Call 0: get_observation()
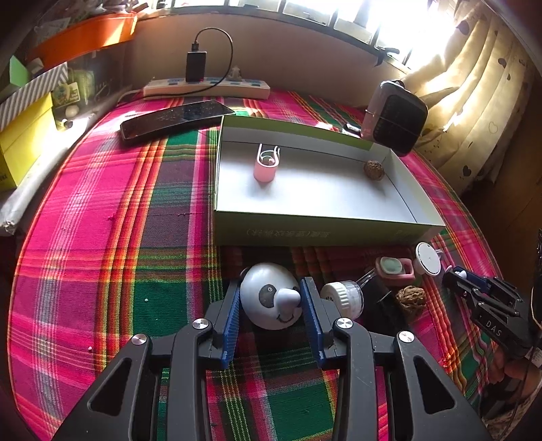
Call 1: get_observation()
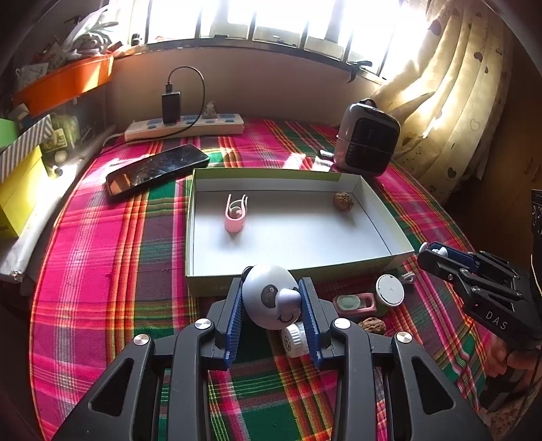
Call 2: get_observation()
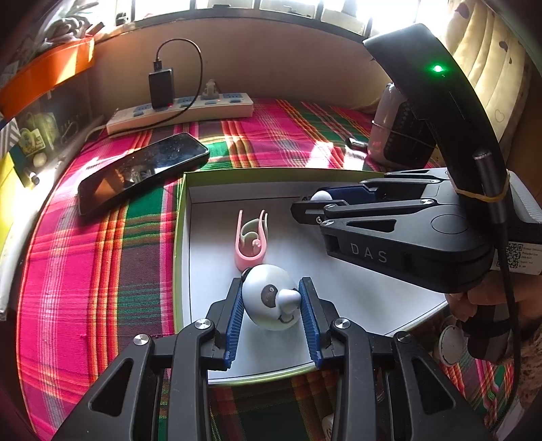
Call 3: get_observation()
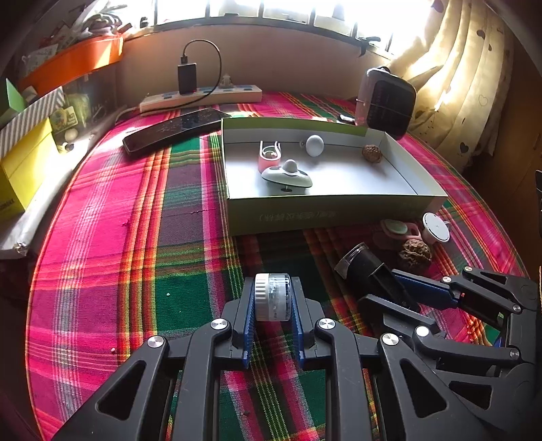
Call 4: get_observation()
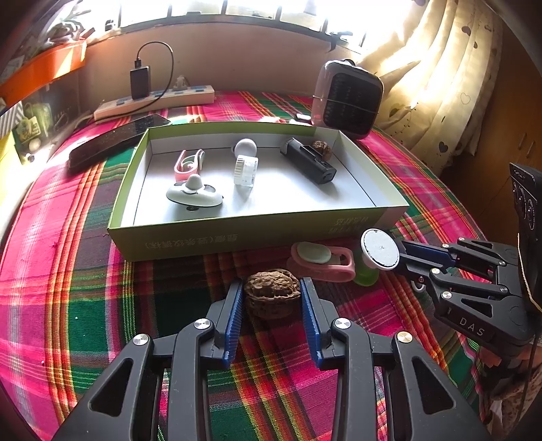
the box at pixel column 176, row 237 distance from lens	11.4 cm
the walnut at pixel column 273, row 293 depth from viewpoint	10.6 cm
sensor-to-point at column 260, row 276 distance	11.1 cm
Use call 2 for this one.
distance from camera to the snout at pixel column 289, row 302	10.3 cm
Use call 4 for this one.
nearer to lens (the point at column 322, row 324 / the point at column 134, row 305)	The point at column 322, row 324
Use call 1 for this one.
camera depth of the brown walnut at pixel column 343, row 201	26.2 cm
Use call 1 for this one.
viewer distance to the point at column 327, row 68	43.9 cm
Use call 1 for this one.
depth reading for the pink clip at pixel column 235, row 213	22.6 cm
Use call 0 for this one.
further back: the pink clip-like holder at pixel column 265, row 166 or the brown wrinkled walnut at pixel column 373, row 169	The brown wrinkled walnut
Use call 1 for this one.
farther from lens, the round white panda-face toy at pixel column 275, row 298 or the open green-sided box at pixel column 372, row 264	The open green-sided box
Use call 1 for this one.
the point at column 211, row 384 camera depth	12.0 cm
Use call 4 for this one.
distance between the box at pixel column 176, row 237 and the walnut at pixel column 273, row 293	6.4 cm
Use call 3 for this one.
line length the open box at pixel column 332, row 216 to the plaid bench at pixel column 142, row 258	14.6 cm
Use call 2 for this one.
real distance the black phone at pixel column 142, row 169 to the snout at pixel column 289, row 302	19.7 cm
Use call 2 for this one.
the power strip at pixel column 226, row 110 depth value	28.9 cm
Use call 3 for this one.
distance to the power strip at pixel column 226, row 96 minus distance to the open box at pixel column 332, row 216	19.1 cm
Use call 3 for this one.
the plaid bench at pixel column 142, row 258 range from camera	13.1 cm
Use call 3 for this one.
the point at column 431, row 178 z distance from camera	19.5 cm
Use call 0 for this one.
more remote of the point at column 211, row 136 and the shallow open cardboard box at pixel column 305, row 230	The point at column 211, row 136
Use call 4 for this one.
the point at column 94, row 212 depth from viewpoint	14.1 cm
